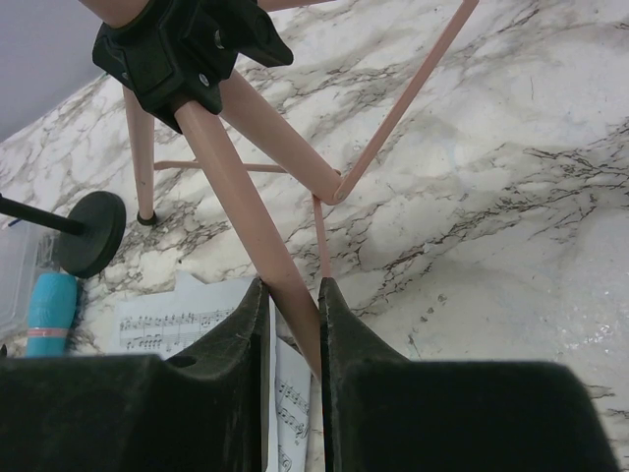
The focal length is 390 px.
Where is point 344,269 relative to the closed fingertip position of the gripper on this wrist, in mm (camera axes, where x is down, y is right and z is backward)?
(5, 27, -151)

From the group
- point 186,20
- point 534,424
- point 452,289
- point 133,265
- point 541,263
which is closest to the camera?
point 534,424

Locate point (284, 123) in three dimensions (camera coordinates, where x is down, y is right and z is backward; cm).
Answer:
(-5.7, -1.6, -18.9)

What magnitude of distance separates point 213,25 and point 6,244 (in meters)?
0.532

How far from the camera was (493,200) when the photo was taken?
0.262m

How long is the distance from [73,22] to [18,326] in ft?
1.364

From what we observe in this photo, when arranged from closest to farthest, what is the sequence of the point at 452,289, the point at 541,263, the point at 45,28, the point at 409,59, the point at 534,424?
the point at 534,424 < the point at 541,263 < the point at 452,289 < the point at 409,59 < the point at 45,28

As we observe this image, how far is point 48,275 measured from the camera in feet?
1.410

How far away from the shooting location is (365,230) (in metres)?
0.302

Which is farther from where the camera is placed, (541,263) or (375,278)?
(375,278)

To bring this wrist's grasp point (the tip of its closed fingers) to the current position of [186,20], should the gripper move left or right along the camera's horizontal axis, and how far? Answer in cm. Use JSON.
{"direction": "left", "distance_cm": 3.5}

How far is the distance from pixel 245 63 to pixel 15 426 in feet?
1.518

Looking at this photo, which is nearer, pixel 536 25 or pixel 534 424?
pixel 534 424

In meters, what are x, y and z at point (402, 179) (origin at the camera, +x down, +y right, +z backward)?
(-0.046, 0.066, -0.300)

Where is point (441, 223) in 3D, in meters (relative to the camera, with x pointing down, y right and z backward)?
(-0.011, 0.089, -0.275)

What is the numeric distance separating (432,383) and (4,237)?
2.073 feet

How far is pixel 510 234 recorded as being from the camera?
251 mm

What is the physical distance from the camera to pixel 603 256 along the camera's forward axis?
0.731 feet

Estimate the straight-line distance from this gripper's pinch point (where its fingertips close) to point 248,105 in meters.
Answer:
0.082

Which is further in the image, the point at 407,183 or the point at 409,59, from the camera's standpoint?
the point at 409,59

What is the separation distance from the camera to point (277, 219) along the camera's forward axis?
34.6 cm

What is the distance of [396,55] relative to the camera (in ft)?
1.110

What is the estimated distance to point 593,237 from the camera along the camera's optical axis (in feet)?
0.749

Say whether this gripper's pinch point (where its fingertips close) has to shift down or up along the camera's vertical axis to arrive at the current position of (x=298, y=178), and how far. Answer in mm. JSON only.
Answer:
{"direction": "up", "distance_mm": 53}

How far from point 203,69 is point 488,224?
20.9 centimetres

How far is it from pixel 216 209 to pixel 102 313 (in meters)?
0.180

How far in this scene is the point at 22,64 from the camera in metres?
0.588
